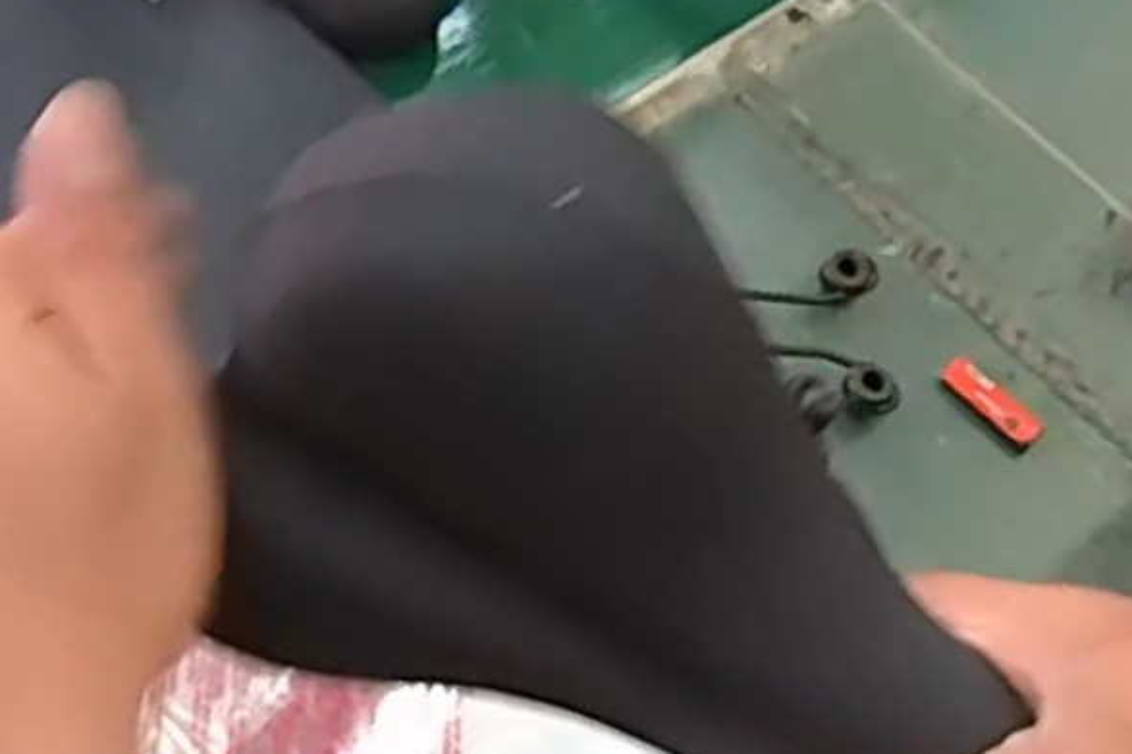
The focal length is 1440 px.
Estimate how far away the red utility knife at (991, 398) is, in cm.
96.1
